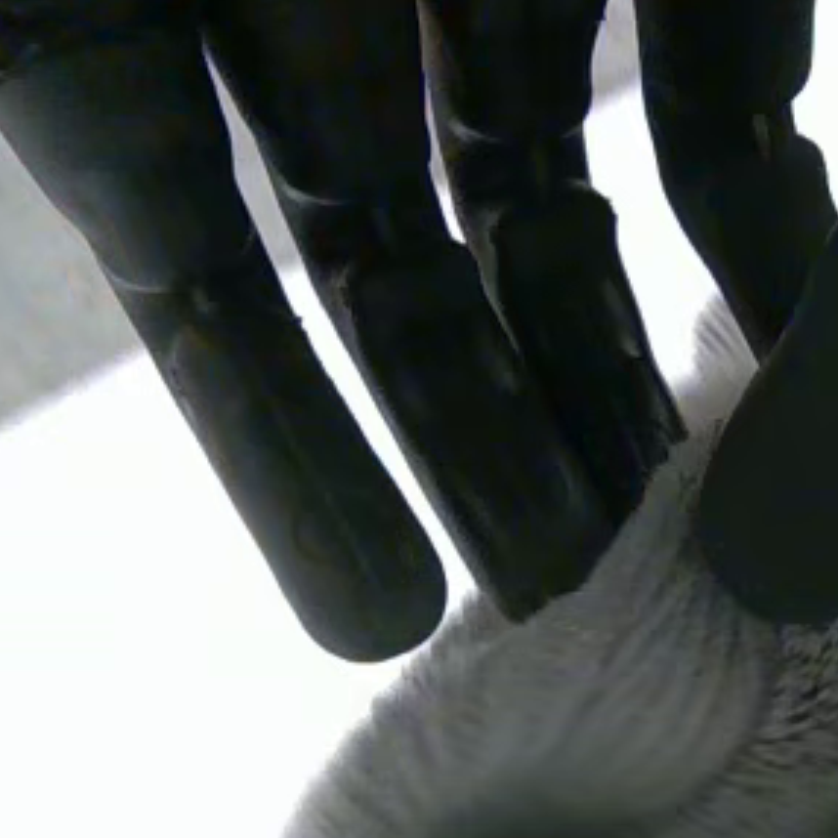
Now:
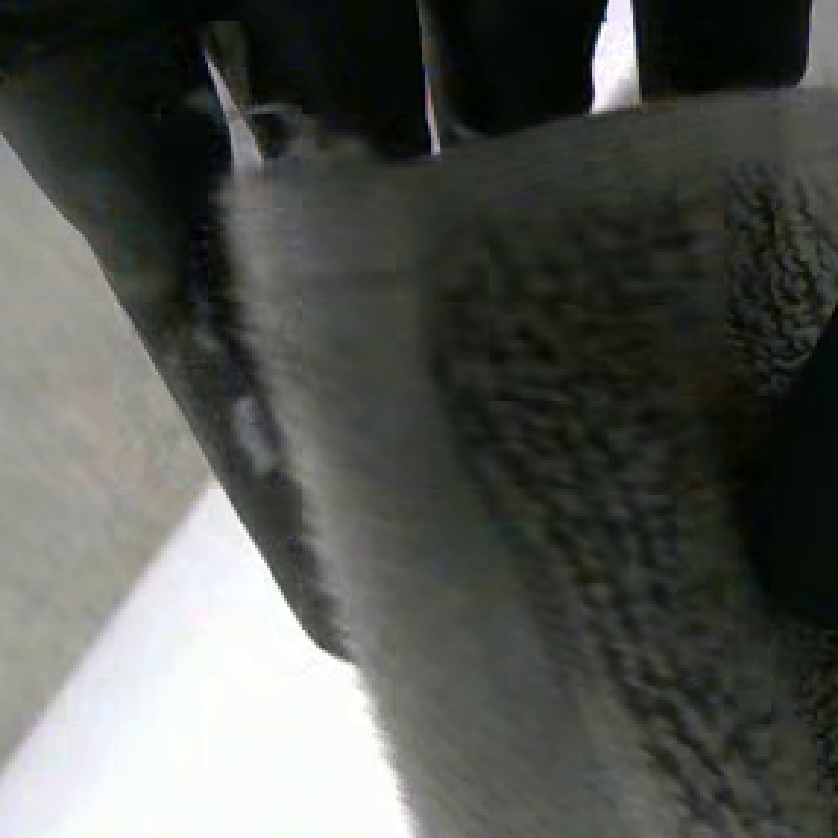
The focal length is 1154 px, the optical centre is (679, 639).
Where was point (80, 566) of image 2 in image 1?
out of view
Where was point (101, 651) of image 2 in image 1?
out of view
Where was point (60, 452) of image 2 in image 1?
out of view
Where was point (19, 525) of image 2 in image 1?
out of view
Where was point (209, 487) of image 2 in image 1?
out of view
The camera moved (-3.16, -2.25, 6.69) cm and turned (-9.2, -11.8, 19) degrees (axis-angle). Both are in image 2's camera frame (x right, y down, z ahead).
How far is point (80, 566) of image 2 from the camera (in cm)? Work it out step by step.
Match in image 1: out of view, so can't triangulate
Depth by eye ~ 58.0 cm
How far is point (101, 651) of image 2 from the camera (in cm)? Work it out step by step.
Match in image 1: out of view, so can't triangulate
Depth by eye ~ 57.4 cm
